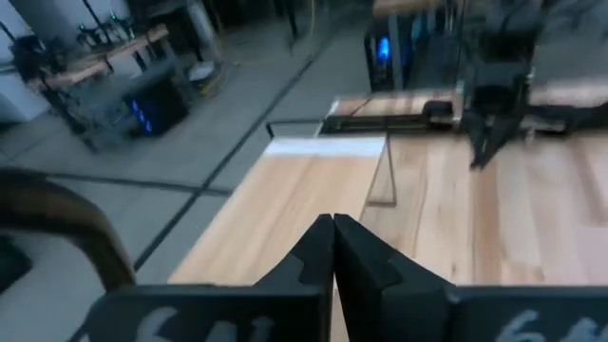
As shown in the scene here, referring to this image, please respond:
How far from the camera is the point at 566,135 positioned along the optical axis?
1.852ft

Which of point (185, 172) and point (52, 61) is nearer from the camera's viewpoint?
point (185, 172)

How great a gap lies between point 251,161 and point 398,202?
195.7cm

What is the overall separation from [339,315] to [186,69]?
15.223 feet

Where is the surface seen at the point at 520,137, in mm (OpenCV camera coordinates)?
(418, -72, 595)

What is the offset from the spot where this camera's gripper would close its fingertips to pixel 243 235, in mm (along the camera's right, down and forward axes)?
(-87, 56, 270)

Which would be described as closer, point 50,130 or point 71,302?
point 71,302

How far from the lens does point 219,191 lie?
7.249 ft

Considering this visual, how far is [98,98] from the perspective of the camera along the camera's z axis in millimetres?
3025

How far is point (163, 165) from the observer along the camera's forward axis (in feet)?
8.96

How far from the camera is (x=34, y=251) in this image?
7.432 ft

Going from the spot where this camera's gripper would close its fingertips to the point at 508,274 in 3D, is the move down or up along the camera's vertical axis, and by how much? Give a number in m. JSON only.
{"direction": "down", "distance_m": 0.113}

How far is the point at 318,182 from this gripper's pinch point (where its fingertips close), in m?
0.31

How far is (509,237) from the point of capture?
0.44 metres

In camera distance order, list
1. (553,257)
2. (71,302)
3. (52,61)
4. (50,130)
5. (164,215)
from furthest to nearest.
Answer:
(50,130), (52,61), (164,215), (71,302), (553,257)

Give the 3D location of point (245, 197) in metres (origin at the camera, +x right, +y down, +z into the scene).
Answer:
(-0.086, 0.033, 0.438)

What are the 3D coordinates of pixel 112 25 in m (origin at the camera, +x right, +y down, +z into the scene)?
(-2.218, -1.709, 3.486)

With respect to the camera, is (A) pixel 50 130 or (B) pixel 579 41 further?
(A) pixel 50 130

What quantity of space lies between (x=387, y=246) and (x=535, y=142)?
65.1 centimetres

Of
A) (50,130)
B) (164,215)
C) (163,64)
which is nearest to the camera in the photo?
(164,215)

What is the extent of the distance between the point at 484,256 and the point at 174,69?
3827mm

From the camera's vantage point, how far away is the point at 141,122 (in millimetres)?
3146

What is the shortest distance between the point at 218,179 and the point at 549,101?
2.08 metres

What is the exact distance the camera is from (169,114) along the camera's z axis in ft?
10.94

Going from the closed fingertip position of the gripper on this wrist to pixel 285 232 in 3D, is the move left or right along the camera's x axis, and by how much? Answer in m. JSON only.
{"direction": "left", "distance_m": 0.034}

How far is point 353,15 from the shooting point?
180.97 inches

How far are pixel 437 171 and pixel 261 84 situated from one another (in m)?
3.39
